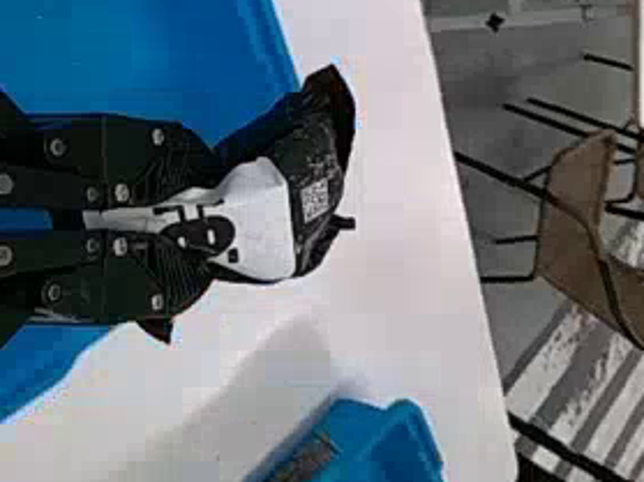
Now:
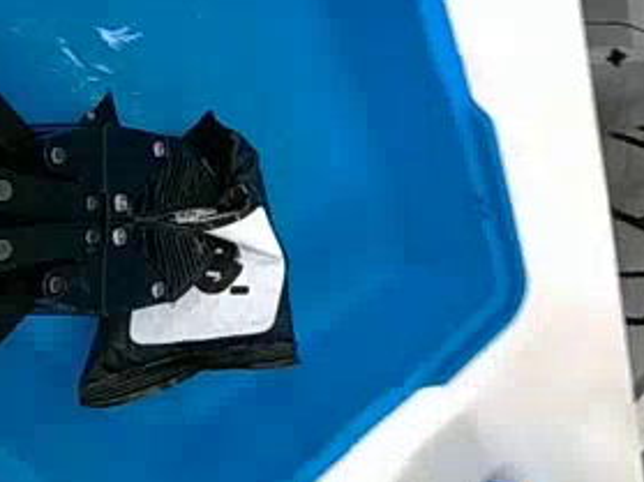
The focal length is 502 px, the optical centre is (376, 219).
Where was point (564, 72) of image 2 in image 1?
out of view
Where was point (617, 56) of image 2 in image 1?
[495, 21]
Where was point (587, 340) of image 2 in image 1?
[434, 260]
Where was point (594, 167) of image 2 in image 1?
[429, 84]
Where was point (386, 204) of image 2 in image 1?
[185, 87]
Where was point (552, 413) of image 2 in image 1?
[402, 332]
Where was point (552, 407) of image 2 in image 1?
[401, 325]
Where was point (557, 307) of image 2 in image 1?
[399, 224]
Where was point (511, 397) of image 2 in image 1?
[354, 312]
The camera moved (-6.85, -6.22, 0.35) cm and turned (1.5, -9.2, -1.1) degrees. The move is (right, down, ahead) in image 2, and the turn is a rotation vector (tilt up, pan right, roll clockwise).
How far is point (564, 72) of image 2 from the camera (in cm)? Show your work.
In image 1: out of view, so can't triangulate
Estimated depth ≈ 38.4 cm
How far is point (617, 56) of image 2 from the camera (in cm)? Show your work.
In image 1: (495, 21)
Lens distortion: small
Without the rotation = (495, 21) rotated by (-1.5, 9.2, 1.1) degrees = (586, 29)
Shift in x = 586 − 617 = -31 px
Pixels from centre = 586 − 376 = 210 px
Depth = (focal length × move right − pixels from centre × move ahead) ÷ shift = (502 × (-6.85) − 210 × 0.35) ÷ (-31) = (-3438.7 − 73.5) ÷ (-31) = -3512.2 ÷ (-31) = 113.3 cm
